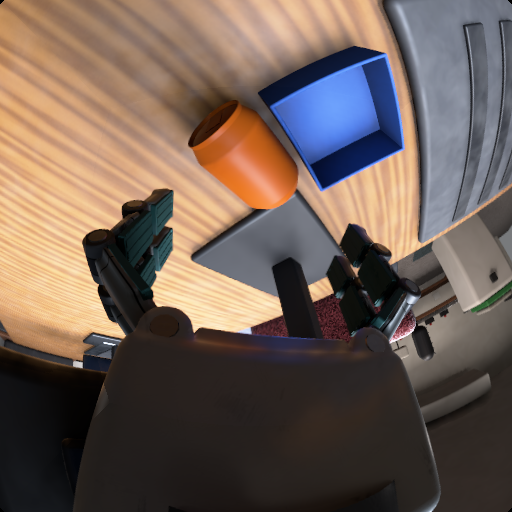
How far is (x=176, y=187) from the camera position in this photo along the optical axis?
0.210 m

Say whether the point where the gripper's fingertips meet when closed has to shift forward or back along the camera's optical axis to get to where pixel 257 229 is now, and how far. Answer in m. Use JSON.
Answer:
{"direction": "forward", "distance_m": 0.122}

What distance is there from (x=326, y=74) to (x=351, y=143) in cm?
10.4

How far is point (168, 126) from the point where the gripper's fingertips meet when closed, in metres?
0.125

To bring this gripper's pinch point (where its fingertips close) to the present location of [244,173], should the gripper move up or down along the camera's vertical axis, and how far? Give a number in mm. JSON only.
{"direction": "up", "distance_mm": 44}

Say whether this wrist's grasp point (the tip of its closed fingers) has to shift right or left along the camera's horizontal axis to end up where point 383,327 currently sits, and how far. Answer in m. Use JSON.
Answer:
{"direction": "right", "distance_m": 0.047}

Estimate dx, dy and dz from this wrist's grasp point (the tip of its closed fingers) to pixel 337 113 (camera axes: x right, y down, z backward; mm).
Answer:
(75, -120, -15)

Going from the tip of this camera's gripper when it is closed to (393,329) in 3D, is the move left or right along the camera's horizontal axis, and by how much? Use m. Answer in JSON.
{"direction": "right", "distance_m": 0.053}

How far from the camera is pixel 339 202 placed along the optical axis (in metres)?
0.275

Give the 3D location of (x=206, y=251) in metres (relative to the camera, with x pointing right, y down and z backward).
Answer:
(-0.067, -0.006, -0.290)

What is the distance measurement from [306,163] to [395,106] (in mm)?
97

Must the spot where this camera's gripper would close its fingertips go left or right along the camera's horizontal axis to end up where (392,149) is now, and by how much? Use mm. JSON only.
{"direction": "right", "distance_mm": 130}

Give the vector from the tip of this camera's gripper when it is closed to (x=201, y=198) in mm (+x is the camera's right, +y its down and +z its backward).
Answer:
(-62, -50, -82)

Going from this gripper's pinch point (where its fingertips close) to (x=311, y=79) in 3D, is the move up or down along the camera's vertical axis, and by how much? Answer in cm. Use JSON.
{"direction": "up", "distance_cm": 10.5}

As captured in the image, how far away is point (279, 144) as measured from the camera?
151 mm

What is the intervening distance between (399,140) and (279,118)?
123 millimetres

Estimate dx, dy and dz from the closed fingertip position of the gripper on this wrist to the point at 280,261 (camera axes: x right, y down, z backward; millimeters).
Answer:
(38, 23, -198)

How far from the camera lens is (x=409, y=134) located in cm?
18.7

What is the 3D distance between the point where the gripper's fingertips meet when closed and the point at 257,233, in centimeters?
12.9

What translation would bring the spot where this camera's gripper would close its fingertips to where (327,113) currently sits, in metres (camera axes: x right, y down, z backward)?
(0.065, -0.118, -0.015)
